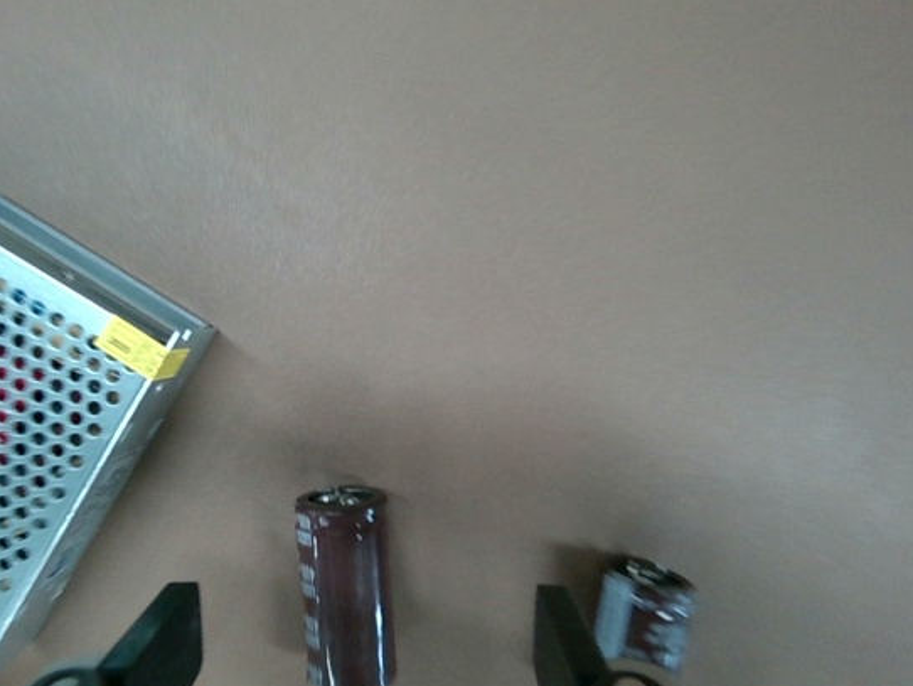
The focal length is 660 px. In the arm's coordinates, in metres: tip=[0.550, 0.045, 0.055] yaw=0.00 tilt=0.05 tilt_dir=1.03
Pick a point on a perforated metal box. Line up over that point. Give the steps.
Perforated metal box: at (26, 366)
Spot straight below the gripper: (371, 579)
Offset right in the image ≈ -0.095 m
Offset up in the image ≈ 0.067 m
Image right, in the arm's axes = (cos(yaw), sin(yaw)) = (cos(0.00), sin(0.00)) = (1.000, 0.000)
Image up, in the arm's axes = (-sin(yaw), cos(yaw)) = (0.000, 1.000)
Move = offset right × image right + offset up × image up = -0.095 × (1.000, 0.000) + 0.067 × (0.000, 1.000) = (-0.095, 0.067) m
Target = tip + move = (0.550, 0.045) + (-0.095, 0.067) = (0.455, 0.112) m
Distance to move = √((-0.095)² + 0.067²) = 0.116 m
Lined up to begin with (within 0.02 m)? 0.116 ≥ 0.02, so no
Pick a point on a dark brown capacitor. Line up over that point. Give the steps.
Dark brown capacitor: at (341, 525)
Spot straight below the gripper: (371, 579)
Offset right in the image ≈ -0.008 m
Offset up in the image ≈ 0.018 m
Image right, in the arm's axes = (cos(yaw), sin(yaw)) = (cos(0.00), sin(0.00)) = (1.000, 0.000)
Image up, in the arm's axes = (-sin(yaw), cos(yaw)) = (0.000, 1.000)
Move = offset right × image right + offset up × image up = -0.008 × (1.000, 0.000) + 0.018 × (0.000, 1.000) = (-0.008, 0.018) m
Target = tip + move = (0.550, 0.045) + (-0.008, 0.018) = (0.542, 0.063) m
Distance to move = √((-0.008)² + 0.018²) = 0.01970 m
Lined up to begin with (within 0.02 m)? 0.01970 < 0.02, so yes
